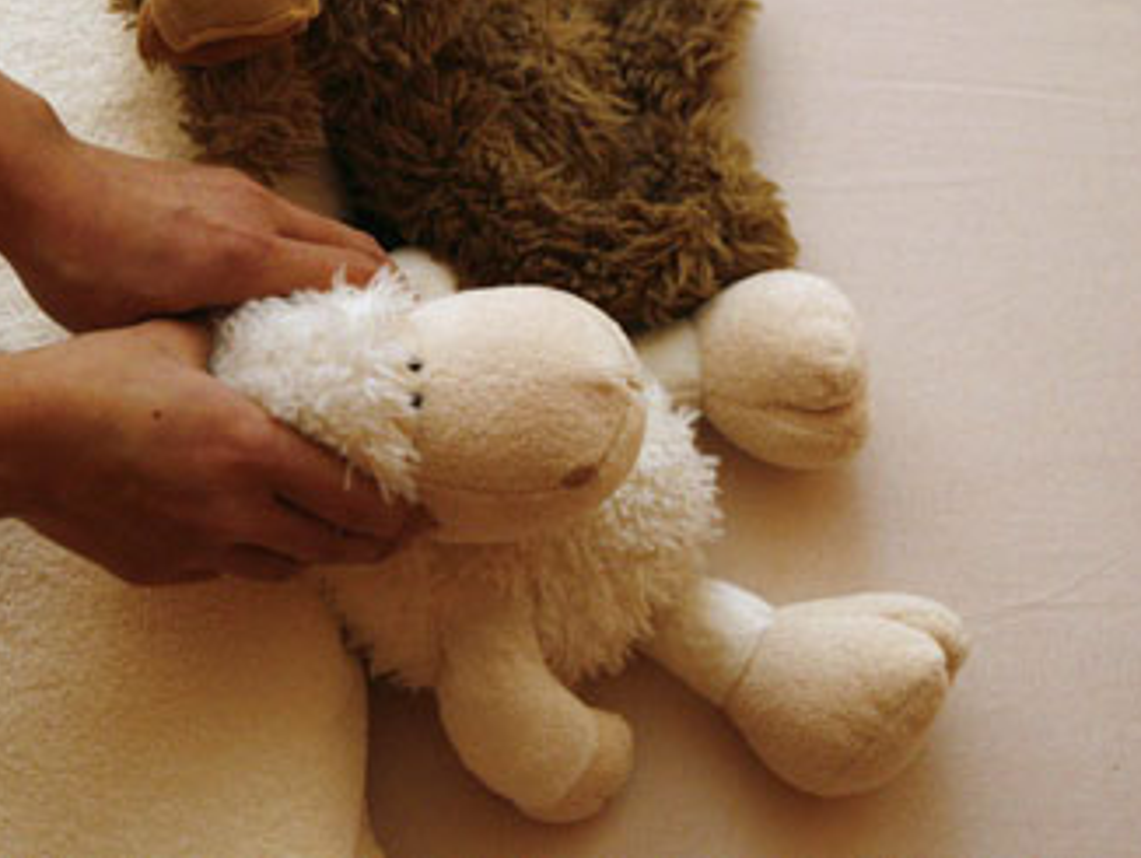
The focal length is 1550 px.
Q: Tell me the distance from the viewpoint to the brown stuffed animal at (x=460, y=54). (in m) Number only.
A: 0.565
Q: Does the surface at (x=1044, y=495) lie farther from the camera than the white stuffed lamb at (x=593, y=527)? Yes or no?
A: Yes.
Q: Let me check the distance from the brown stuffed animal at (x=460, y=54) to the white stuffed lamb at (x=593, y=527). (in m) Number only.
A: 0.177
